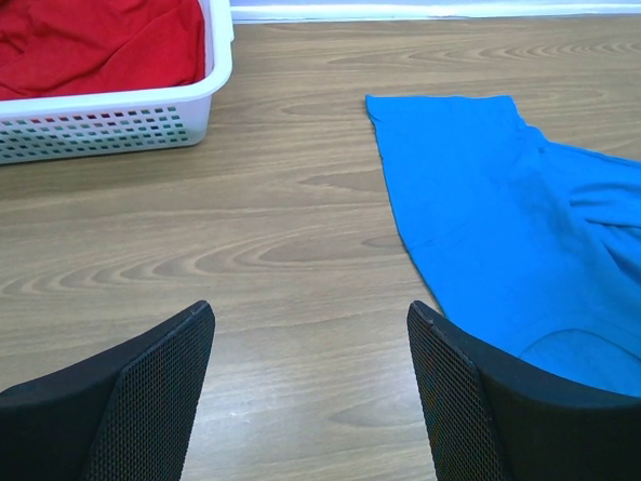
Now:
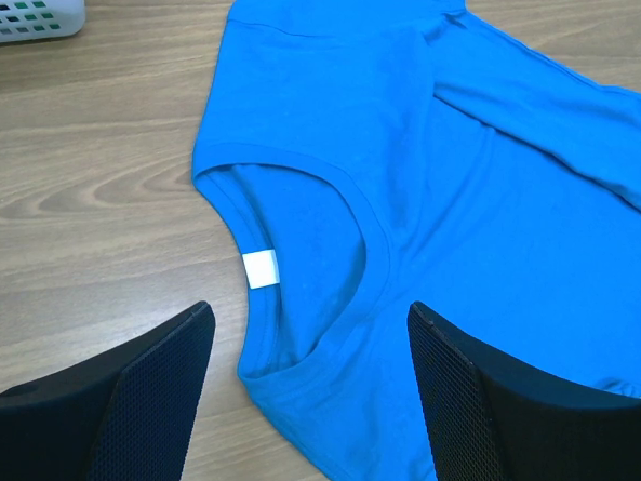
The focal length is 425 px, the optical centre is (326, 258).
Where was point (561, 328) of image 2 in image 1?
hidden
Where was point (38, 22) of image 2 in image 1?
[174, 136]
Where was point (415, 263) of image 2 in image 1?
hidden
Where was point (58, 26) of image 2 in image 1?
[187, 139]
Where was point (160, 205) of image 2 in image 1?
[245, 276]
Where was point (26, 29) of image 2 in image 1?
[164, 141]
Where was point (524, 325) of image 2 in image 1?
hidden
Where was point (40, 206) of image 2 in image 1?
[154, 271]
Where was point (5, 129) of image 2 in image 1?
[137, 211]
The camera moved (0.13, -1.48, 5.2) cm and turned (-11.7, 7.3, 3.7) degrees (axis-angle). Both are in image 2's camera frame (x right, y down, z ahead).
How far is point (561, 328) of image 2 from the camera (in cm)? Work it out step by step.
Same point in image 1: hidden, so can't triangulate
Depth by eye ≈ 33.9 cm
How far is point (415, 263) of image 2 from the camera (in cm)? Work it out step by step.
Same point in image 1: hidden, so can't triangulate
Depth by eye ≈ 32.7 cm
